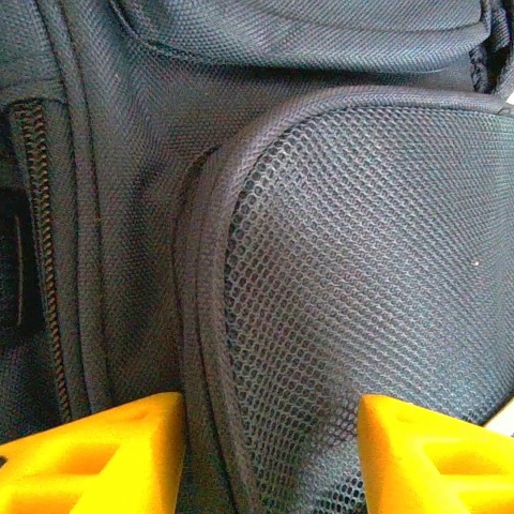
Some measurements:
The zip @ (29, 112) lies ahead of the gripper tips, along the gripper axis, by 0.03 m.
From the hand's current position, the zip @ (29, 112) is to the left.
